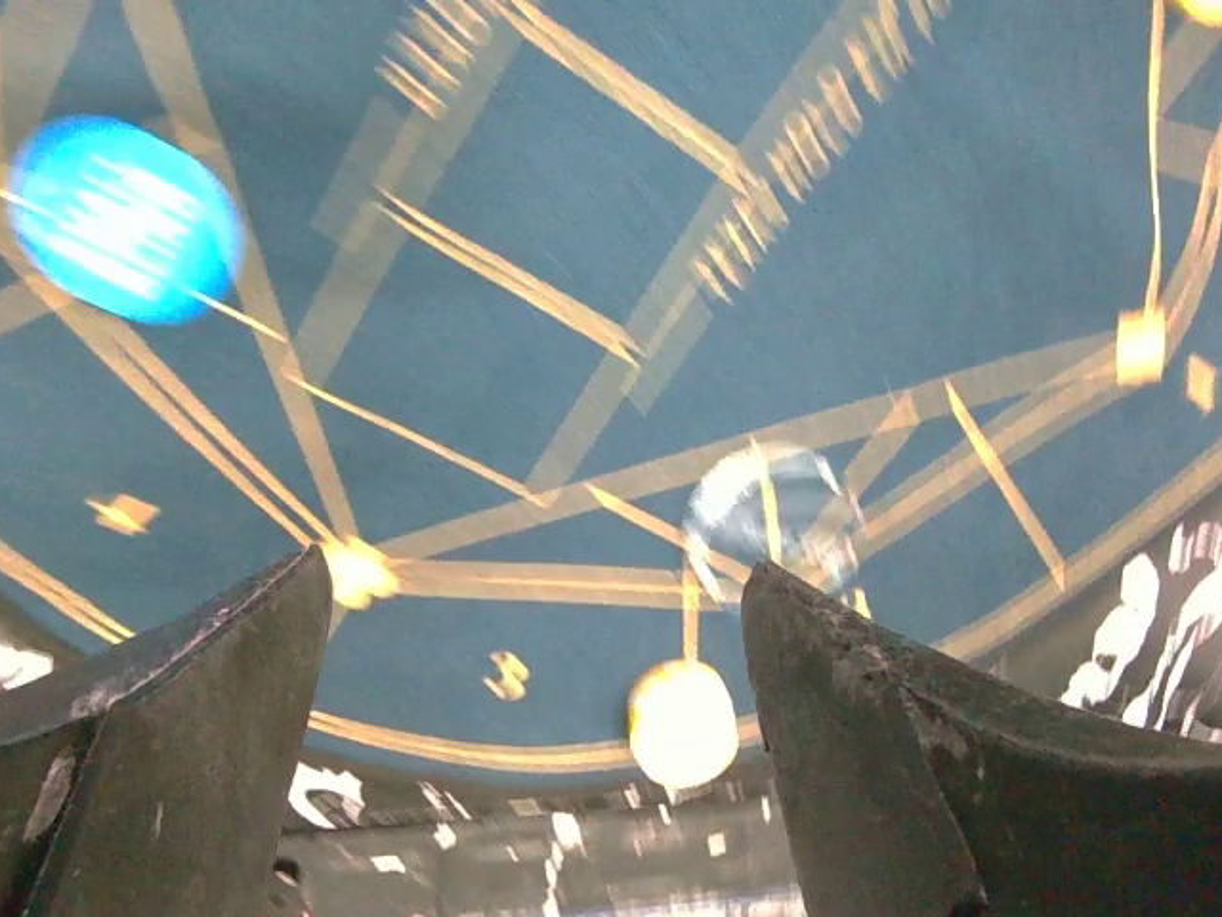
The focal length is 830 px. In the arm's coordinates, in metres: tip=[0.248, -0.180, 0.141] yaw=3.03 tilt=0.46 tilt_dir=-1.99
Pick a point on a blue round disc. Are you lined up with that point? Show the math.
Blue round disc: pixel (126, 224)
Going straight down, the gripper lands at: (475, 355)
Error right in the image ~ -0.094 m
Error up in the image ~ 0.044 m
Image right, in the arm's axes = (cos(yaw), sin(yaw)) = (cos(3.03), sin(3.03)) = (-0.994, 0.111)
Image up, in the arm's axes = (-sin(yaw), cos(yaw)) = (-0.111, -0.994)
Move = error right * image right + error up * image up = -0.094 * (-0.994, 0.111) + 0.044 * (-0.111, -0.994) = (0.089, -0.054) m
Target = tip + move = (0.248, -0.180) + (0.089, -0.054) = (0.337, -0.234) m
Length of the move = sqrt(0.089**2 + (-0.054)**2) = 0.104 m
Lined up (within 0.02 m)? 0.104 >= 0.02, so no
